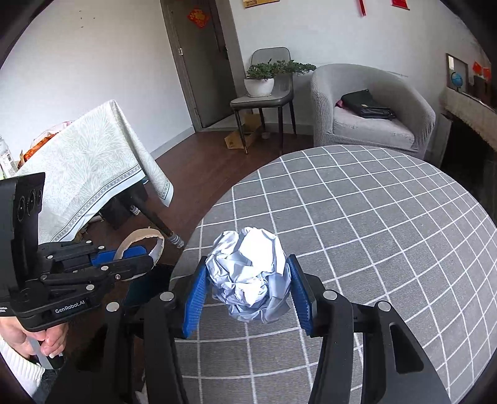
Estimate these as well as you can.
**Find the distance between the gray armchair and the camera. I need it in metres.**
Around 0.785 m.

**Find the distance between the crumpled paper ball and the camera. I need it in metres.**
Around 0.092 m.

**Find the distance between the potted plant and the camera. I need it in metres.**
Around 1.045 m.

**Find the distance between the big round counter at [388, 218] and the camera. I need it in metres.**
Around 0.176 m.

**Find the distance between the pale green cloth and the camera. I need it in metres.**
Around 0.410 m.

